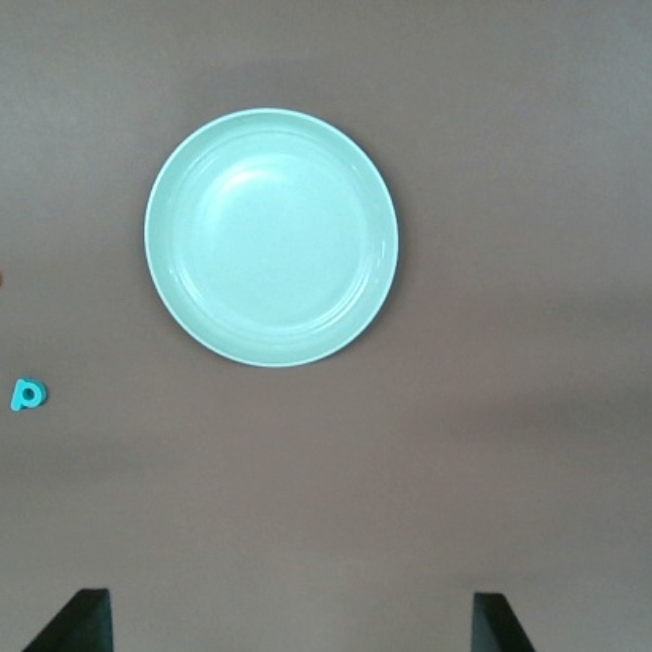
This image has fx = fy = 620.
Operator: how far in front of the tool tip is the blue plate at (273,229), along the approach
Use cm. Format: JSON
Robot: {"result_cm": 35.2}
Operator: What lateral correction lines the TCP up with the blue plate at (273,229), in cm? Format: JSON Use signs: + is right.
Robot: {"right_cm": -3.9}
